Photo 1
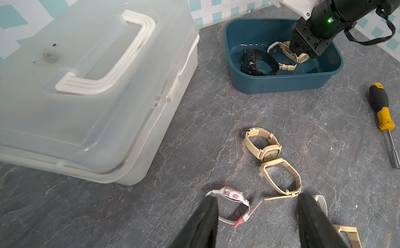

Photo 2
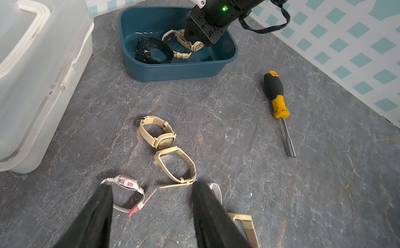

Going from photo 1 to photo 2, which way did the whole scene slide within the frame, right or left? left
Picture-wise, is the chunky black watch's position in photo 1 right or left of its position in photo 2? right
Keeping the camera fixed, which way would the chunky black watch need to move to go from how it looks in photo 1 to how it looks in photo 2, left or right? left
